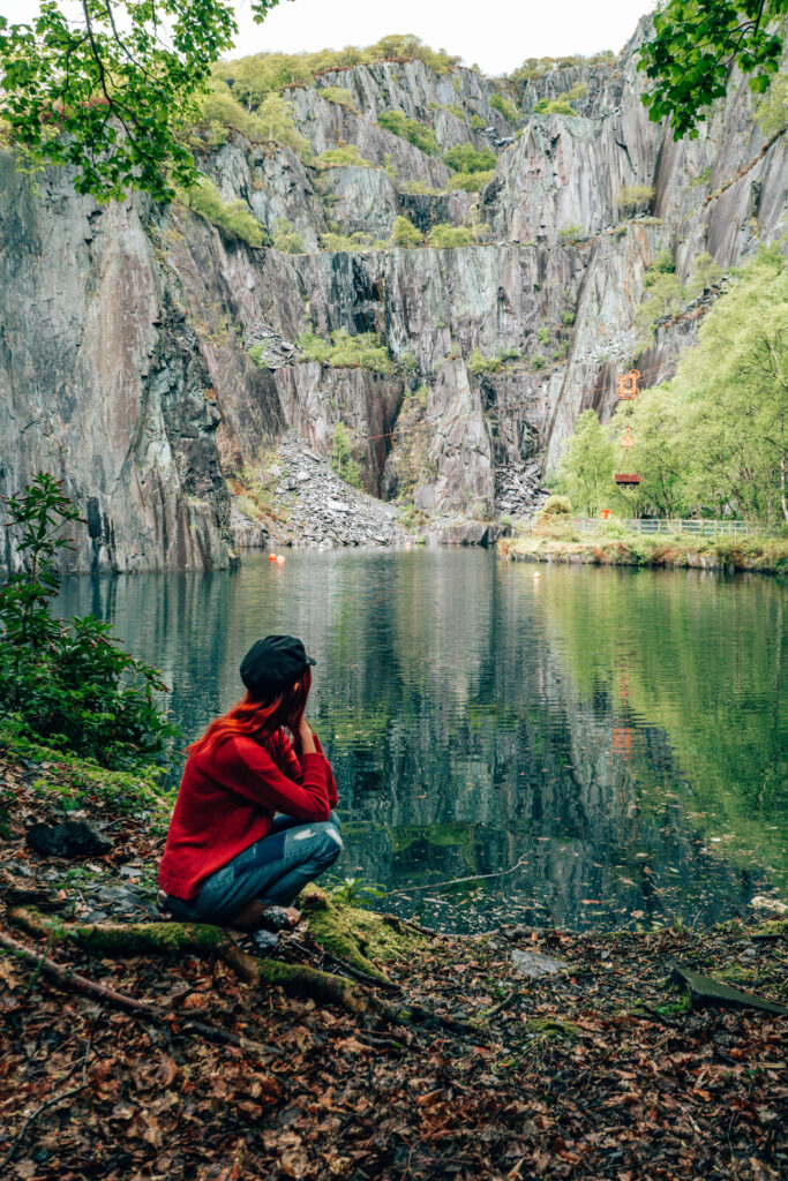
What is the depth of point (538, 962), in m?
5.098
